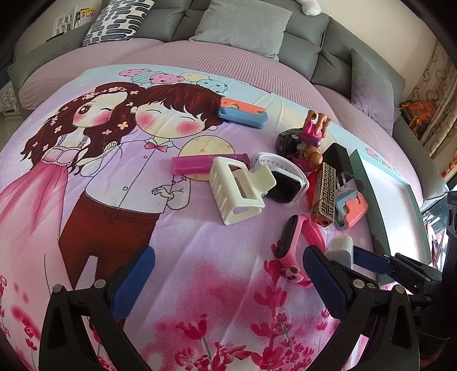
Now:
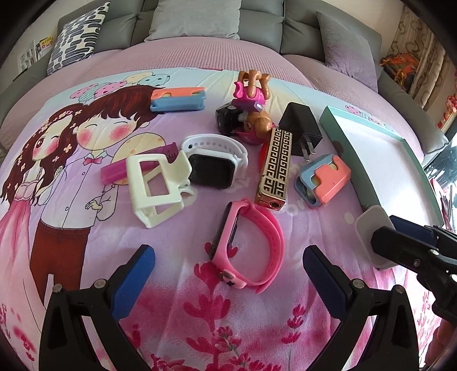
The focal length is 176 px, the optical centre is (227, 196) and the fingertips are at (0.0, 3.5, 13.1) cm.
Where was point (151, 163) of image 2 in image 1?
[234, 168]
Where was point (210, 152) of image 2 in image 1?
[286, 172]
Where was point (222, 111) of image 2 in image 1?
[287, 138]
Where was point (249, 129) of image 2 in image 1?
[303, 158]
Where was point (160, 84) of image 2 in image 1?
[220, 91]
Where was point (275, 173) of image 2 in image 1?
[327, 199]
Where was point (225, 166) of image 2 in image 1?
[290, 185]
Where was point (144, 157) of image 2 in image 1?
[230, 161]
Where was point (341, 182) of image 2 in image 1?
[361, 214]
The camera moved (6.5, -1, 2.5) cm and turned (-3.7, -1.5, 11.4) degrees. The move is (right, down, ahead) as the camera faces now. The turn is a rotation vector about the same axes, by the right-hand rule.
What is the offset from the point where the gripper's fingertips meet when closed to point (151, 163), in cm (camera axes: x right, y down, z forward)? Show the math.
In image 1: (234, 168)
Lens distortion: small
Without the rotation = (234, 168) rotated by (3.7, 1.5, -11.4) degrees = (232, 155)
Parallax in x = 232 - 151 = 81 px
Pixels from centre = 232 - 227 = 5 px
Depth = (focal length * move right - pixels from centre * move ahead) / parallax = (176 * 6.5 - 5 * 2.5) / 81 = (1144 - 12.5) / 81 = 1131.5 / 81 = 14.0 cm
Right of the camera: about -6.6 cm
Down from the camera: about -2.8 cm
Offset = (right, down, depth) - fingertips = (-6.6, -2.8, 14.0) - (0.0, 3.5, 13.1) = (-6.6, -6.3, 0.9) cm
Between the fingers? no
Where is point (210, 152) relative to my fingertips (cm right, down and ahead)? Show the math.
In image 1: (286, 172)
Lens distortion: small
Without the rotation = (286, 172) rotated by (3.7, 1.5, -11.4) degrees = (285, 148)
Parallax in x = 285 - 210 = 75 px
Pixels from centre = 285 - 227 = 58 px
Depth = (focal length * move right - pixels from centre * move ahead) / parallax = (176 * 6.5 - 58 * 2.5) / 75 = (1144 - 145) / 75 = 999 / 75 = 13.3 cm
Right of the camera = (x - centre x) * depth / focal length = (210 - 227) * 13.3 / 176 = -1.3 cm
Down from the camera = (y - centre y) * depth / focal length = (152 - 196) * 13.3 / 176 = -3.3 cm
Offset = (right, down, depth) - fingertips = (-1.3, -3.3, 13.3) - (0.0, 3.5, 13.1) = (-1.3, -6.8, 0.2) cm
Between the fingers? no
